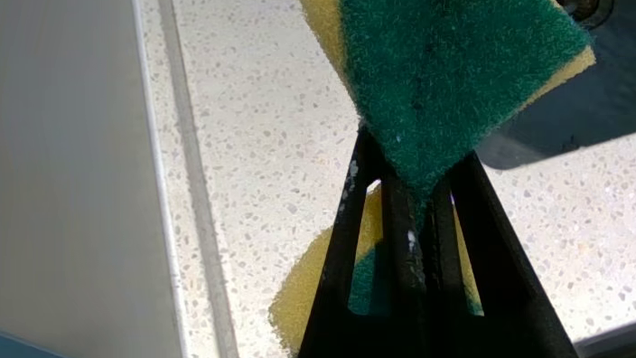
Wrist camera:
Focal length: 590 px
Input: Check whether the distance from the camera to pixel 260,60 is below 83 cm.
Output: yes
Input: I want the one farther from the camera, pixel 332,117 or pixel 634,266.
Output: pixel 332,117
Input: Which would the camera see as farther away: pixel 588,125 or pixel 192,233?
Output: pixel 588,125
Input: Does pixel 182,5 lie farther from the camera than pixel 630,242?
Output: yes
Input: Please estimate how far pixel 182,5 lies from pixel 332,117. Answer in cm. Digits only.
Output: 14.7
